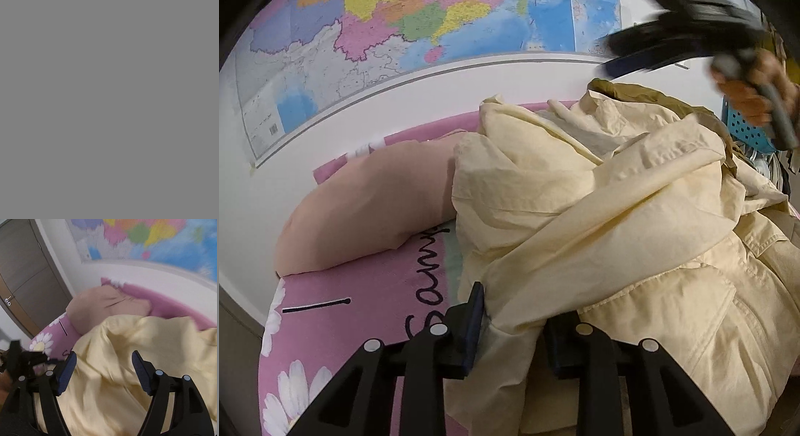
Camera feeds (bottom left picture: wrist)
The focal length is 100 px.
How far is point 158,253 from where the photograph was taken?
0.715 feet

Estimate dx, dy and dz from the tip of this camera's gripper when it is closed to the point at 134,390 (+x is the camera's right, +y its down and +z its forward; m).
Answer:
(0.061, 0.094, 0.055)

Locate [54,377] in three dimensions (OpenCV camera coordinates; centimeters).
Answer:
(-4.2, 3.9, 6.7)

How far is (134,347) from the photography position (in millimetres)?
236

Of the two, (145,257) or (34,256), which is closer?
(145,257)

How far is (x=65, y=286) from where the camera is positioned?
127.0 cm

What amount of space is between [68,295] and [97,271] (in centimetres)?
95.7

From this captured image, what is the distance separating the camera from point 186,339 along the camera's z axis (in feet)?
0.639

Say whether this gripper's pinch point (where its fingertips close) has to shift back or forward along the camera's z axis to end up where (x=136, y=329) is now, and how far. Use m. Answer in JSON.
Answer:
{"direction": "forward", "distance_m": 0.120}

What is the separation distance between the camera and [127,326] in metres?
0.245

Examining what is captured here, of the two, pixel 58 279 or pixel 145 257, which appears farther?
pixel 58 279

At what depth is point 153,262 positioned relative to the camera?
260 mm

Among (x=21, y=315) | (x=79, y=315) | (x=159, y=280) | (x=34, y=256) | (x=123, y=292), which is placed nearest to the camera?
(x=159, y=280)

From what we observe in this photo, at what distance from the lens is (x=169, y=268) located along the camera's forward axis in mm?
230

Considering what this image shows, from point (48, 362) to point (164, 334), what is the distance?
0.311 metres

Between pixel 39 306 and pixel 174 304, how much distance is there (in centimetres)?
146.9

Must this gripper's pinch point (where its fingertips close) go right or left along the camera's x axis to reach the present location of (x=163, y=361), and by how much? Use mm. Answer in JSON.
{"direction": "right", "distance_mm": 130}

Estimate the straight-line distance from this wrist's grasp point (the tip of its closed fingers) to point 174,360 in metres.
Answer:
0.170

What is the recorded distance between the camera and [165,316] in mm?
327

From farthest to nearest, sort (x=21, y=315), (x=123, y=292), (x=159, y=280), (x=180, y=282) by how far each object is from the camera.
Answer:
(x=21, y=315)
(x=123, y=292)
(x=159, y=280)
(x=180, y=282)

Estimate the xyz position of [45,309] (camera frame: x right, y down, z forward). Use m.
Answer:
(-0.882, -0.254, 1.258)

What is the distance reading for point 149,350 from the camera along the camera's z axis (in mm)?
221

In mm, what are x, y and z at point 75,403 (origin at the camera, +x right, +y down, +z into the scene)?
(-70, 168, 177)

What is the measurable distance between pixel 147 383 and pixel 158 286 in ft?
1.120

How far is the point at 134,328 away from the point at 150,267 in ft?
0.710

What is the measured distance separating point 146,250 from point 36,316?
58.39 inches

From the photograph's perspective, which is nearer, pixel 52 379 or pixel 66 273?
pixel 52 379
